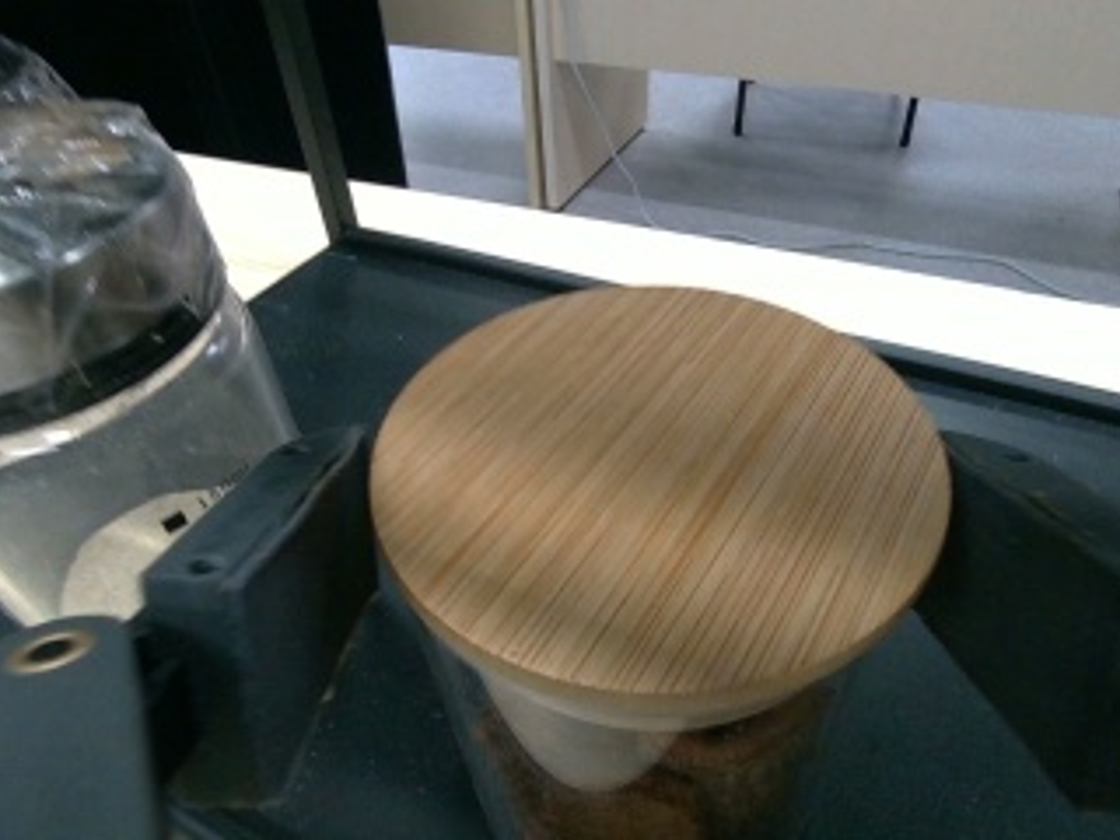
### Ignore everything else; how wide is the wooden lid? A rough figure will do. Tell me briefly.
Around 52 mm across.

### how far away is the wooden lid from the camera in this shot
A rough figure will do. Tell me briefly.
Around 71 mm.

